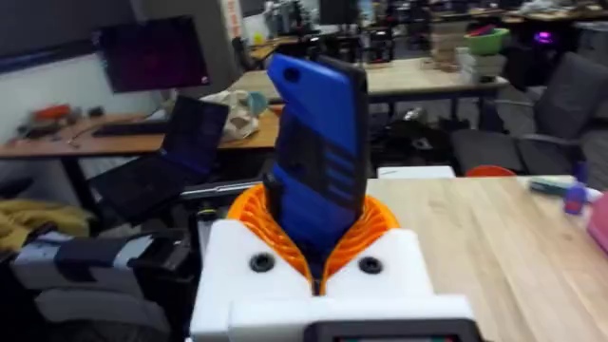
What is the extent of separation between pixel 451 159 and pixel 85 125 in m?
2.39

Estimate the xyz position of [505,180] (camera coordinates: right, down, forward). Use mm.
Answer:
(503, 36, 885)

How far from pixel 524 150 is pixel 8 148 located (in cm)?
246.7

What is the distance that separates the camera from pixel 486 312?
0.53 metres

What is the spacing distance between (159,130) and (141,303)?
57.30 inches

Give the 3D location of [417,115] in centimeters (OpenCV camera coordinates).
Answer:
(89.1, -41.2, 283.4)

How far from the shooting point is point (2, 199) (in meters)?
1.53

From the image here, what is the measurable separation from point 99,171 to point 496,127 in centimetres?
266.1

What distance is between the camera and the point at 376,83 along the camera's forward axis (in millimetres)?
2287

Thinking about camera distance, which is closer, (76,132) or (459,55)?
(76,132)

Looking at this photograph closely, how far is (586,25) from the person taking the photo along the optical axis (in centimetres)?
308.9

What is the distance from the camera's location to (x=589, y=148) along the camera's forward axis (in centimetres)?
271.2

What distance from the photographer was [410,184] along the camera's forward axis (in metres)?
0.89

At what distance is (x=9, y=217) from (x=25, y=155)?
1.134 ft

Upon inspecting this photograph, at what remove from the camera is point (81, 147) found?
164.5cm

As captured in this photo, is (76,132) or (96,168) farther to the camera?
(96,168)

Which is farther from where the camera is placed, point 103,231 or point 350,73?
point 103,231

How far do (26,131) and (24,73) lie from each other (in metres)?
0.35

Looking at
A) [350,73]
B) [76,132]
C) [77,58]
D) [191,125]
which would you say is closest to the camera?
[350,73]

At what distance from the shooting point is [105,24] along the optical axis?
2517 millimetres

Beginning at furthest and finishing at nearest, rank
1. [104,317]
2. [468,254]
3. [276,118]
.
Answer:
1. [276,118]
2. [468,254]
3. [104,317]

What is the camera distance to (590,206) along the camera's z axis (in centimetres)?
74.9

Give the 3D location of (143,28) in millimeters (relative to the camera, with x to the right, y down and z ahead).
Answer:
(-813, -683, 1717)
